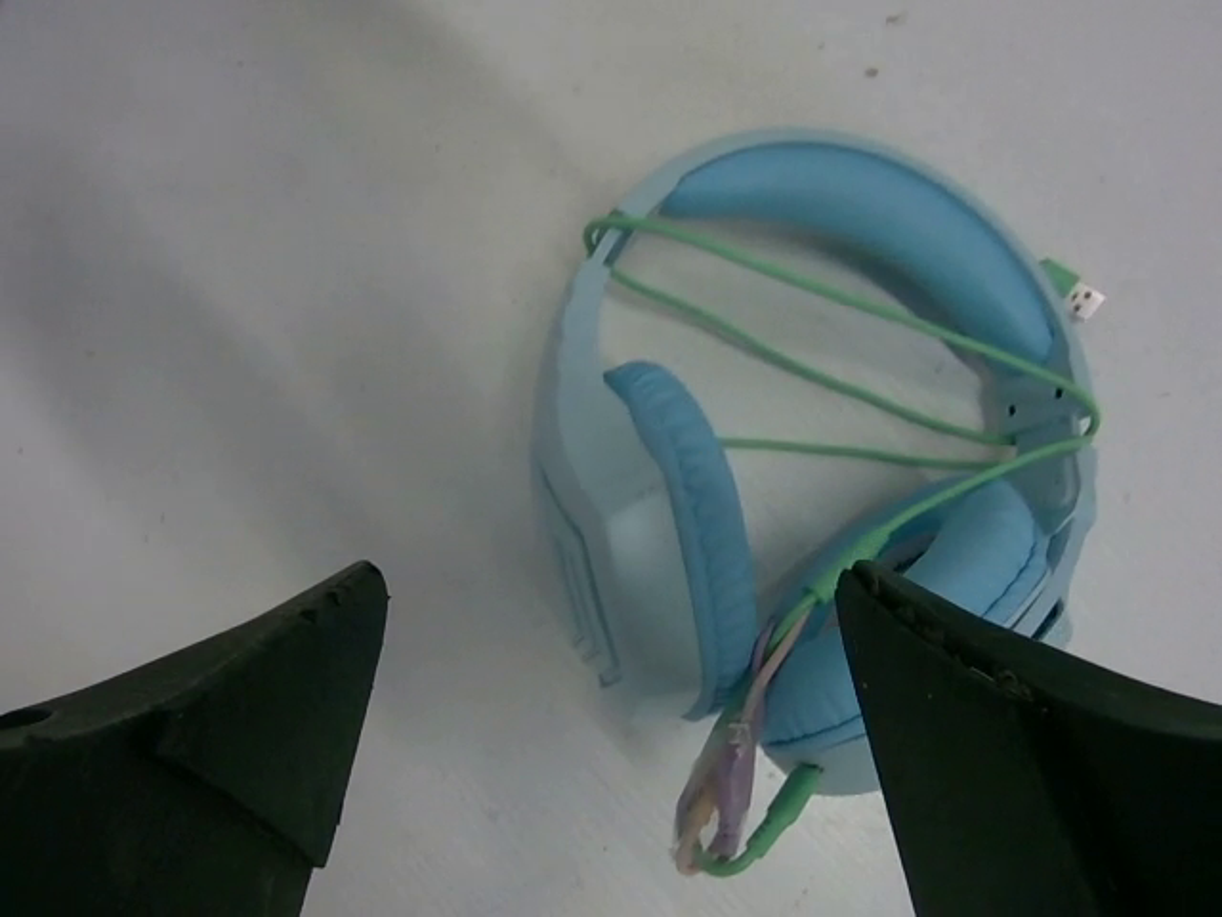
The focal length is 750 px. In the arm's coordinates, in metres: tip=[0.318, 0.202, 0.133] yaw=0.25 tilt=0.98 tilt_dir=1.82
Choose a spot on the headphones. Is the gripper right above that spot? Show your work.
Headphones: pixel (634, 482)
Spot straight below the gripper: (614, 578)
Gap right in the image ≈ 0.007 m
Gap up in the image ≈ 0.026 m
Image right, in the arm's axes = (cos(yaw), sin(yaw)) = (cos(0.25), sin(0.25)) = (0.969, 0.247)
Image up, in the arm's axes = (-sin(yaw), cos(yaw)) = (-0.247, 0.969)
Move = gap right × image right + gap up × image up = 0.007 × (0.969, 0.247) + 0.026 × (-0.247, 0.969) = (0.000, 0.027) m
Goal = tip + move = (0.318, 0.202) + (0.000, 0.027) = (0.318, 0.229) m
Distance to move = √(0.000² + 0.027²) = 0.027 m
Lined up (within 0.02 m)? 0.027 ≥ 0.02, so no
